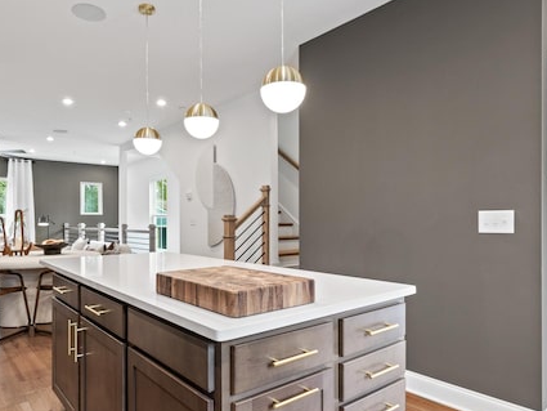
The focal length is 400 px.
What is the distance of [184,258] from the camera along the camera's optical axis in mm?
2649

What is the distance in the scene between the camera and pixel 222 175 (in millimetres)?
5725

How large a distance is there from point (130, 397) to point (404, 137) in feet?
7.74

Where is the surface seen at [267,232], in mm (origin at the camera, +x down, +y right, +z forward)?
(318, -87, 4652)

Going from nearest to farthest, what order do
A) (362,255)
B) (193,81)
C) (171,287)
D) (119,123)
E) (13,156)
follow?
(171,287), (362,255), (193,81), (119,123), (13,156)

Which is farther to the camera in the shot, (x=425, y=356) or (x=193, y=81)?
(x=193, y=81)

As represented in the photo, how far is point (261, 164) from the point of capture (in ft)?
16.6

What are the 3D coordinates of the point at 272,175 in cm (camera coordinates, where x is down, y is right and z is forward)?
(-36, -3, 496)

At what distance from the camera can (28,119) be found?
6057mm

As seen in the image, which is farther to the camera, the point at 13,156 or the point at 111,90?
the point at 13,156

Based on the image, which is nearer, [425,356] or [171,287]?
[171,287]

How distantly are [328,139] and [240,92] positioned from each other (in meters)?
2.19

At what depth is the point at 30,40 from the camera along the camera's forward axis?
342cm

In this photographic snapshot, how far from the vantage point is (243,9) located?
3.08m

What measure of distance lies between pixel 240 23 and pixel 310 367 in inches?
113

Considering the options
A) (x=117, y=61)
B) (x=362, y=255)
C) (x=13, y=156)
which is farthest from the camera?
(x=13, y=156)

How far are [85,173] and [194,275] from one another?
34.4 ft

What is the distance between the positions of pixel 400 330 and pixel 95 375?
132 centimetres

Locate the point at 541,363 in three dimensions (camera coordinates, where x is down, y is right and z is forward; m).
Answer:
(0.86, 1.44, 2.27)

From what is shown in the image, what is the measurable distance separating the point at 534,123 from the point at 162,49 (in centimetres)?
301

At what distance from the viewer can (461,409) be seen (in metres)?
2.54

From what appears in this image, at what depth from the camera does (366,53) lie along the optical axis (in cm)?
316

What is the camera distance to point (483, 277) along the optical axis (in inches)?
98.7
